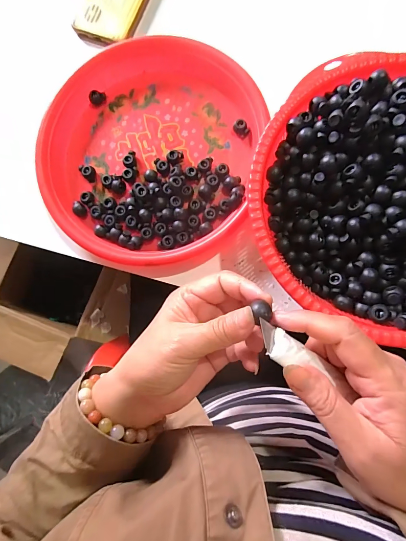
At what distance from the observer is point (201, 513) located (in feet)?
0.51

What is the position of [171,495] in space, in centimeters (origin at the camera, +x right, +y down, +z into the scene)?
(-1.7, 12.0, 16.3)

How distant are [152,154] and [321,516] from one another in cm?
35.0

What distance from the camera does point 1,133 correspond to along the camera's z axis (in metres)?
0.45

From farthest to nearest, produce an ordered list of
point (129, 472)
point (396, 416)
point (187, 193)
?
point (187, 193), point (129, 472), point (396, 416)

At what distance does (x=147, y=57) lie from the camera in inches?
14.33

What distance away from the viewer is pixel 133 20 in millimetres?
373

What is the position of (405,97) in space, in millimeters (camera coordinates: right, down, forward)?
(153, -130, 231)

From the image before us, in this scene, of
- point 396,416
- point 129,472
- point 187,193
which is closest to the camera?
point 396,416

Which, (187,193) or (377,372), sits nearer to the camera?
(377,372)

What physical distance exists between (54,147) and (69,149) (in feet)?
0.06

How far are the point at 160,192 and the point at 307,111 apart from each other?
0.16 metres

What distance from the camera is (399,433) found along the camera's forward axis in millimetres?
161

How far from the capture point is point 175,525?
0.498 ft

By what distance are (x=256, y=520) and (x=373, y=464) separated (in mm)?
68

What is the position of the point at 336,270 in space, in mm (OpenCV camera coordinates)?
(125, 0, 287)

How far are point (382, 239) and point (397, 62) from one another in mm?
147

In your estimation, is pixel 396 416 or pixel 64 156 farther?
pixel 64 156

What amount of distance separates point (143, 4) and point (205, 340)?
1.363ft

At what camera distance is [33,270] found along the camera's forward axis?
2.095ft

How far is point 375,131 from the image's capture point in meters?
0.24

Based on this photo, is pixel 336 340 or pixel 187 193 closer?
pixel 336 340

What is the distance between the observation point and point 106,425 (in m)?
0.22
